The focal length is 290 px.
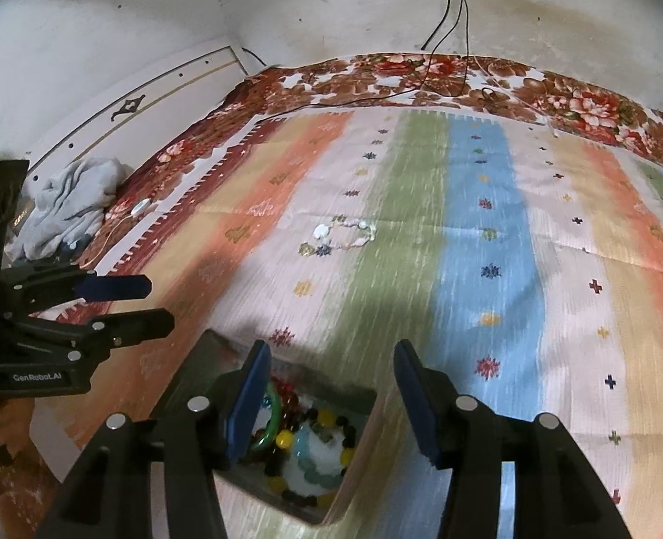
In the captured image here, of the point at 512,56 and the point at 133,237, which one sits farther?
the point at 512,56

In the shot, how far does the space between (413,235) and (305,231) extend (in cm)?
13.7

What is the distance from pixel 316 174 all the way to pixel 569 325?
16.49 inches

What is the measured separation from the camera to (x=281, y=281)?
0.323m

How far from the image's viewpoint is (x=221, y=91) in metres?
0.970

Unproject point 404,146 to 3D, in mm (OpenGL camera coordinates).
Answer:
(133, 227, -493)

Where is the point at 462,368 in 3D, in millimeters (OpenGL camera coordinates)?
(110, -83, -218)

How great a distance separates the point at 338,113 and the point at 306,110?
113mm

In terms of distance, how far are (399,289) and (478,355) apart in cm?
10.4

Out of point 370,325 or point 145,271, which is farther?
point 145,271

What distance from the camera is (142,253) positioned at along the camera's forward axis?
0.415 metres

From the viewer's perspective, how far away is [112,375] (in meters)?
0.262

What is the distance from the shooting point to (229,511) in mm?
166

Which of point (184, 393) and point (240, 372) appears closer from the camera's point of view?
point (240, 372)

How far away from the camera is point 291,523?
0.512ft

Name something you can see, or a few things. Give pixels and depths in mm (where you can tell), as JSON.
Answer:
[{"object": "striped cloth", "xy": [477, 254], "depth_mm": 299}, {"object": "red floral blanket", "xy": [573, 96]}, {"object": "stained plaster wall", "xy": [286, 11]}, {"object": "crumpled grey garment", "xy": [71, 205]}]

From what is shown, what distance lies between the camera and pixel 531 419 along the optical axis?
170mm

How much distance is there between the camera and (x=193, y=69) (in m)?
0.853
